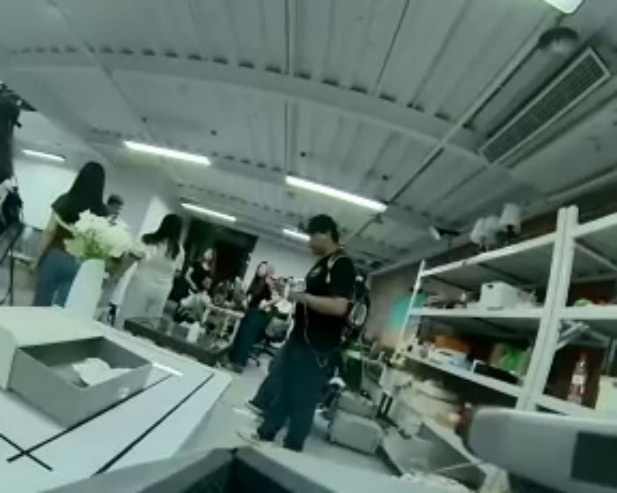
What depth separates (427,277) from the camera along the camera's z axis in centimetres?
330.0

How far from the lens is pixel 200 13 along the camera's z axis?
208.9cm

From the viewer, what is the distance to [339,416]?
2748mm

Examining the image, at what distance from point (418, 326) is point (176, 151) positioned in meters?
3.342

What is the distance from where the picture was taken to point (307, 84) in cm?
260.4

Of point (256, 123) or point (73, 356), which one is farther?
point (256, 123)

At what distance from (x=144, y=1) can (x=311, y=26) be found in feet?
4.167

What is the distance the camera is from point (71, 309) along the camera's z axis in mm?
609

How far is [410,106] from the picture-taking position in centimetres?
263.6

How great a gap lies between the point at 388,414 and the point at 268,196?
3.181m

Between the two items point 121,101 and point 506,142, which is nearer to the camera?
point 506,142

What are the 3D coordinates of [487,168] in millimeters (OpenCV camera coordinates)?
(1702, -745, 3034)

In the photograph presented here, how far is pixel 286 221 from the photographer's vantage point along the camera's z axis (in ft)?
15.103

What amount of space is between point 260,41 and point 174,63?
2.894 feet

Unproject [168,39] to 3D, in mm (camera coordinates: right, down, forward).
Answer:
(-1096, -1825, 2388)

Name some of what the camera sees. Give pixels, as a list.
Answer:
- open grey box [56, 365]

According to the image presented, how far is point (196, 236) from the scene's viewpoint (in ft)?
14.174
